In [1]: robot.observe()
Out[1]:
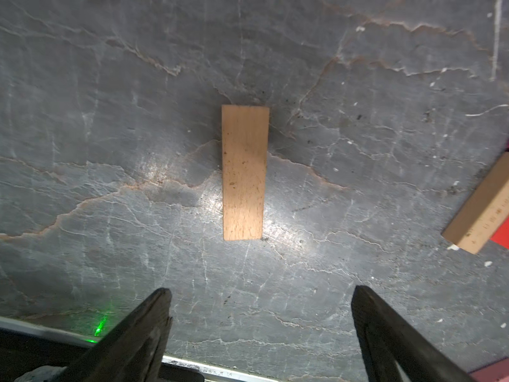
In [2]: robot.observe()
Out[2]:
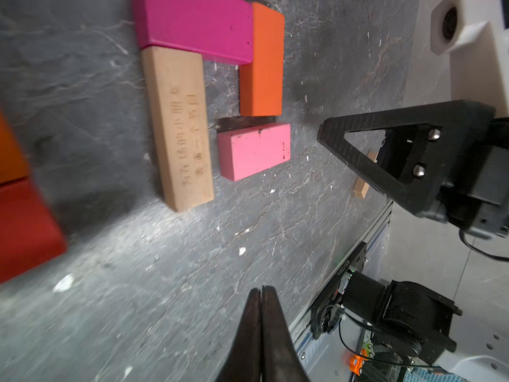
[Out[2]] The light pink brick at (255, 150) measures 2.9cm across.
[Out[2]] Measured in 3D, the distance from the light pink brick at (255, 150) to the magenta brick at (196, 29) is 7.1cm.
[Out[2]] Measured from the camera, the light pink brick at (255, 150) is 14.5cm away.
